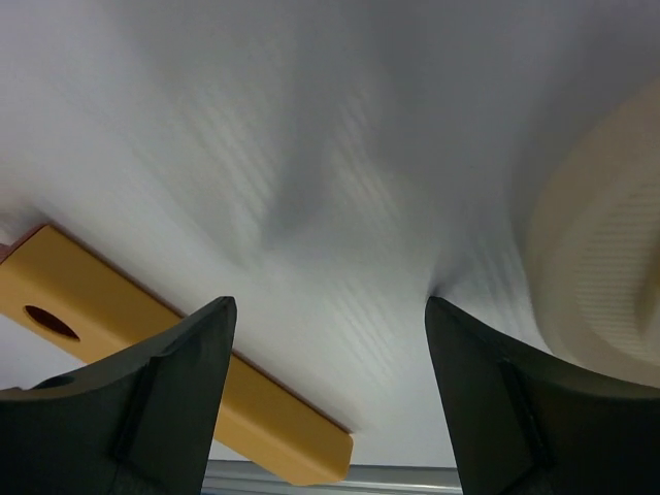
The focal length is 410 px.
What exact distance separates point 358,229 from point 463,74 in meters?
0.057

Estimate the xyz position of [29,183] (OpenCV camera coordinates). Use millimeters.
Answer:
(-121, -27, 159)

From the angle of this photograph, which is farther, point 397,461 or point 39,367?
point 39,367

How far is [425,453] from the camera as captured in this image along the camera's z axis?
0.236 meters

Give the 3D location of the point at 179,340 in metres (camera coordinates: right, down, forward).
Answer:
(-0.038, 0.022, 0.100)

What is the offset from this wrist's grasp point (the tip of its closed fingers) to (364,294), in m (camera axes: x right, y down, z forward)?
(0.013, -0.003, 0.007)

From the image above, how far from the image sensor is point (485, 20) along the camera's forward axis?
0.087 metres

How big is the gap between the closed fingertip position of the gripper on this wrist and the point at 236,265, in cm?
4.2

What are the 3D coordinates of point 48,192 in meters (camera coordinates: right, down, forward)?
(-0.114, -0.024, 0.160)

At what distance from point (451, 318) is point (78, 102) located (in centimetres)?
13.4

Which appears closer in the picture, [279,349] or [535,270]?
[535,270]

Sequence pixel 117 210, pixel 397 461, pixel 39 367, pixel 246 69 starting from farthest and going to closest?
pixel 39 367
pixel 397 461
pixel 117 210
pixel 246 69

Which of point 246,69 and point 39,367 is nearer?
point 246,69

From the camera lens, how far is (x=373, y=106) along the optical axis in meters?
0.106

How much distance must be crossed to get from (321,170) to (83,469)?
91 mm

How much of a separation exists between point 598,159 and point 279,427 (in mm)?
188

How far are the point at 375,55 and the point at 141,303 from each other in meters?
0.151

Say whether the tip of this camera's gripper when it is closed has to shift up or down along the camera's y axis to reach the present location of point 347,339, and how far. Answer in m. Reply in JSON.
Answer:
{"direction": "down", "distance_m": 0.019}

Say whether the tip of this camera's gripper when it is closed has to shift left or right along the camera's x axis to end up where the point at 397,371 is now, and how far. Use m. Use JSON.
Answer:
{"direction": "right", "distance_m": 0.031}

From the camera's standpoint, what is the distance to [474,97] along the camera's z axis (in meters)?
0.098

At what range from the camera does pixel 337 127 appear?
11.2 centimetres

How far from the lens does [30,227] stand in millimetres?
179

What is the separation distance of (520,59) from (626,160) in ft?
0.107

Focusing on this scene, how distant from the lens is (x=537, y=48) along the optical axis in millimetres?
88

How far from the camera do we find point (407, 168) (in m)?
0.115

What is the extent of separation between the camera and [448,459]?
23.5 cm

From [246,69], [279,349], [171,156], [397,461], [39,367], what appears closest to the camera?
[246,69]
